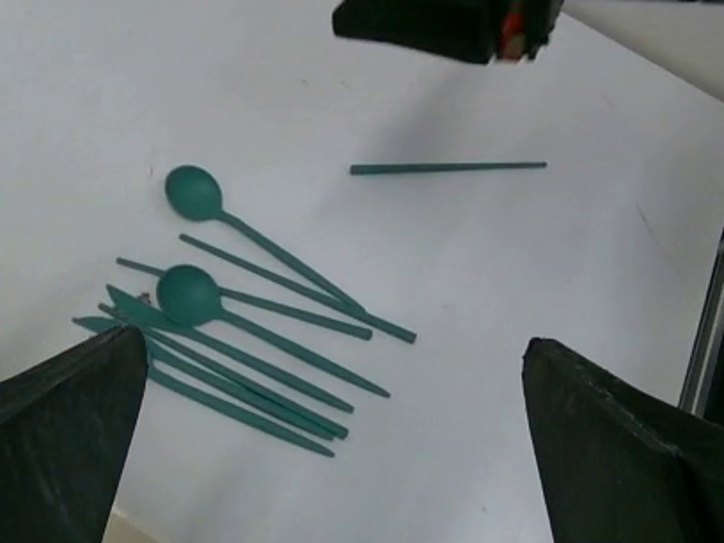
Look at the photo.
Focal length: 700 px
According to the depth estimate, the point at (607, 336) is 0.561 meters from the camera.
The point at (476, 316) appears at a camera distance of 0.539 meters.
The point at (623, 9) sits 0.743 meters from the camera.
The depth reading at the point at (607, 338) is 0.560 meters.
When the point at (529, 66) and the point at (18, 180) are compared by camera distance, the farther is the point at (529, 66).
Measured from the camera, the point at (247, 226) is 0.527 meters away.
